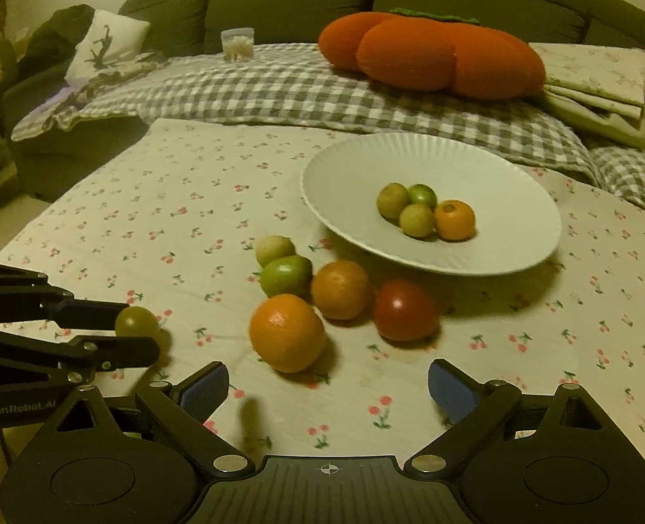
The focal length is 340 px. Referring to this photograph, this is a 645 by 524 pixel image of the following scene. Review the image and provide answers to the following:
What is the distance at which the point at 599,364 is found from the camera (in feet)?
0.53

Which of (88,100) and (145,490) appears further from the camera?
(88,100)

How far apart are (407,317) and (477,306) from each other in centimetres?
6.2

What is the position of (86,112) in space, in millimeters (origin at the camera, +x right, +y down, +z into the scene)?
(-558, -364, 597)

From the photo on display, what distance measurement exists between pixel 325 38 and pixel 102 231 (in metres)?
0.40

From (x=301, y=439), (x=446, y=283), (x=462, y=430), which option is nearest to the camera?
(x=462, y=430)

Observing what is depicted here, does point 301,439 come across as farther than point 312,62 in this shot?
No

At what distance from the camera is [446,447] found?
0.06m

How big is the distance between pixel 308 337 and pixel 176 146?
0.39 m

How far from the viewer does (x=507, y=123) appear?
1.212 feet

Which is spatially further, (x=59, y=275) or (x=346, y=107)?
(x=346, y=107)

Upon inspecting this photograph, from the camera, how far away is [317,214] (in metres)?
0.22

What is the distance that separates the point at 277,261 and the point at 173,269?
0.09 m

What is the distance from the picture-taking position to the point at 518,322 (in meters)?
0.19

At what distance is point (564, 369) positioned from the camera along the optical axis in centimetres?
16.4

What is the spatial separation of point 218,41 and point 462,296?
114.2 centimetres

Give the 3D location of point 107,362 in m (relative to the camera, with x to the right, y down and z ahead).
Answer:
(-0.113, 0.050, 0.145)

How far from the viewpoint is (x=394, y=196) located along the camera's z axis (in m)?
0.25

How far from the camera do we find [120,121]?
0.56 m

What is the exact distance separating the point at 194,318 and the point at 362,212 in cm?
14.6

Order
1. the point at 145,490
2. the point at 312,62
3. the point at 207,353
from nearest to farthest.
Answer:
the point at 145,490
the point at 207,353
the point at 312,62

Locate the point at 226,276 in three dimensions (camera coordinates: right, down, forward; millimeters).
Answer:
(-68, 10, 233)

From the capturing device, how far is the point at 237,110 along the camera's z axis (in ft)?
1.49
